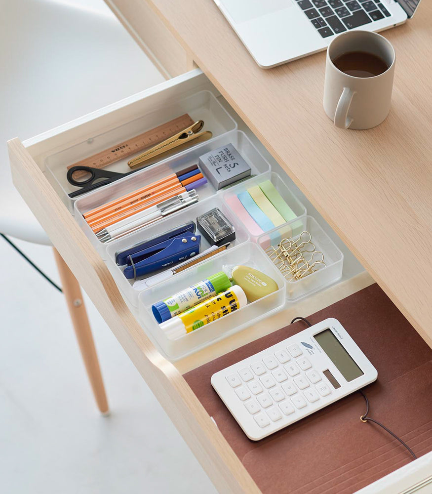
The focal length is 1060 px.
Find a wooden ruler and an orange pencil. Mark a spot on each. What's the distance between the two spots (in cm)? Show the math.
Wooden ruler: pixel (135, 144), depth ≈ 129.9 cm
Orange pencil: pixel (138, 199), depth ≈ 124.0 cm
Difference in the image plane ≈ 7.1 cm
Depth difference = 129.9 − 124.0 = 5.9 cm
Distance = √(difference in the image plane² + depth difference²) = √(7.1² + 5.9²) = 9.2 cm
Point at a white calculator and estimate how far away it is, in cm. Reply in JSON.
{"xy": [294, 378], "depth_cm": 111.2}
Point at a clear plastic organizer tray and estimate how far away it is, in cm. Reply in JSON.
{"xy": [171, 168], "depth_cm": 128.1}
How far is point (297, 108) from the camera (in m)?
1.18
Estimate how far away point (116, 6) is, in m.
1.53
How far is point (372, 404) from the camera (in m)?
1.10
